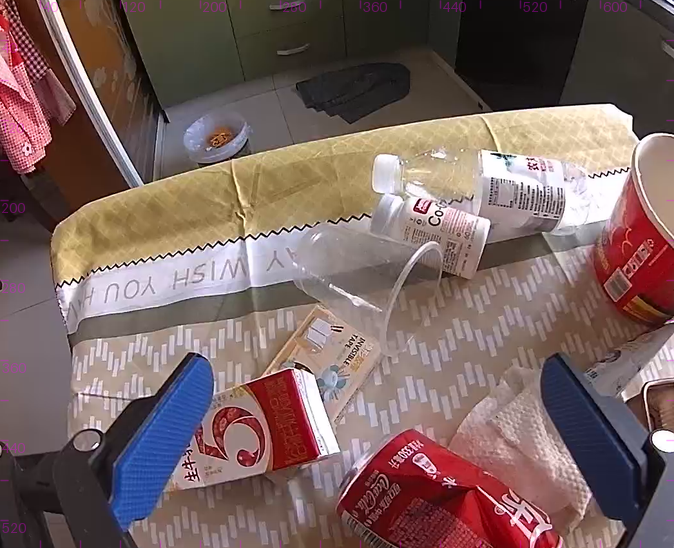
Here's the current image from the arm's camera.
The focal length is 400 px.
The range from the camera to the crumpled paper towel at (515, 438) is 20.6 cm.
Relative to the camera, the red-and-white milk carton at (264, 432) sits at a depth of 20.1 cm.
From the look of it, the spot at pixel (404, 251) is 28.4 cm from the camera.
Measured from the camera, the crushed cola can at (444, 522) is 16.0 cm away.
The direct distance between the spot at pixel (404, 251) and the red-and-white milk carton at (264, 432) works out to 15.9 cm.
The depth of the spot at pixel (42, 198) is 122.1 cm.
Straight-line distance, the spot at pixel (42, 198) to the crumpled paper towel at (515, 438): 166.8 cm.
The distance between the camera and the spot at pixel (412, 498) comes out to 16.6 cm.
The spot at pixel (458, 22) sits 130.1 cm from the camera.
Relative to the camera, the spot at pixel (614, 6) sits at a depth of 59.6 cm.
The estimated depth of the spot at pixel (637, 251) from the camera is 21.3 cm.
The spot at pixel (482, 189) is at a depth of 27.4 cm.
